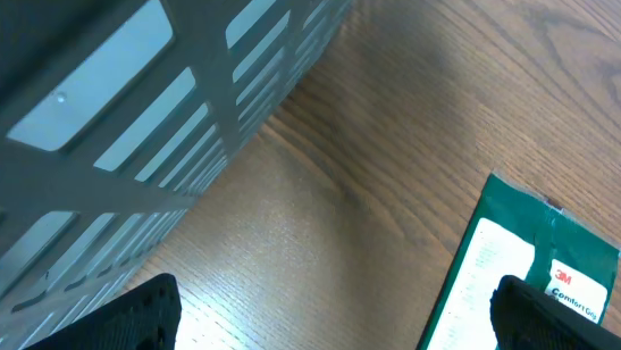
With the grey basket located at (x=140, y=57) as the reference, the green pack located at (x=526, y=240) lies to the right in the picture.
The answer for where the grey basket located at (x=140, y=57) is vertically in the image relative to the green pack located at (x=526, y=240) is up.
